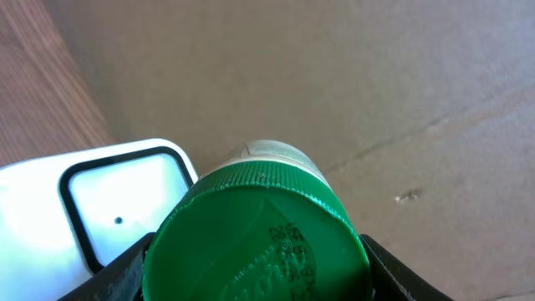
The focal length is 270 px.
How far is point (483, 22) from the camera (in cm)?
17.6
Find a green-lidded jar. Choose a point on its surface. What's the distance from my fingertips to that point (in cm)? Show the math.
Where the fingertips would meet: at (264, 249), depth: about 9.5 cm
Green-lidded jar: at (257, 242), depth: about 6.9 cm
Forward = object depth - fingertip depth = 6.9 - 9.5 = -2.6 cm
Right of the fingertips: about -0.2 cm
Down from the fingertips: about -1.1 cm
Total distance = sqrt(forward^2 + right^2 + down^2) = sqrt((-2.6)^2 + (-0.2)^2 + (-1.1)^2) = 2.8 cm
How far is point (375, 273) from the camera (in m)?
0.069
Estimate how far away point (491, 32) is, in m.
0.175
